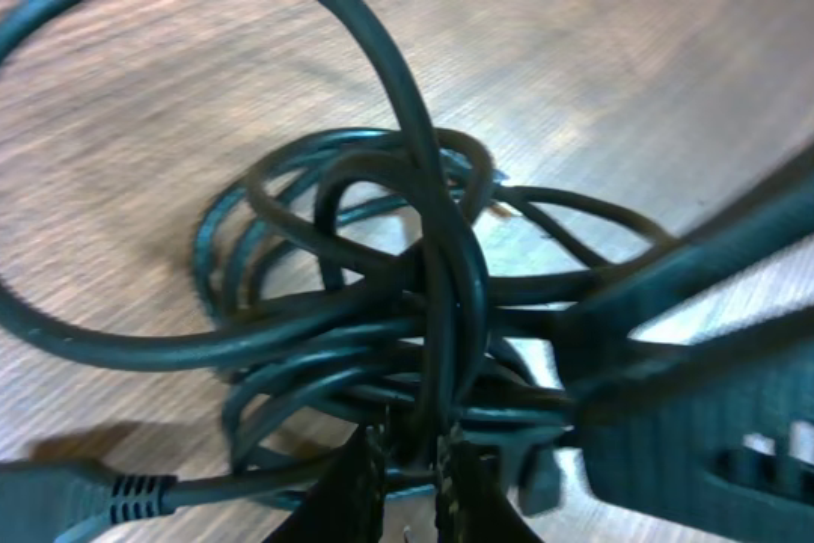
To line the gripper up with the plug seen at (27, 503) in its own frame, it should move 8.9cm left and 2.5cm down.
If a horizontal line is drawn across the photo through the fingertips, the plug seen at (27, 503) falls below it.
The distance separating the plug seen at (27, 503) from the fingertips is 9.3cm.
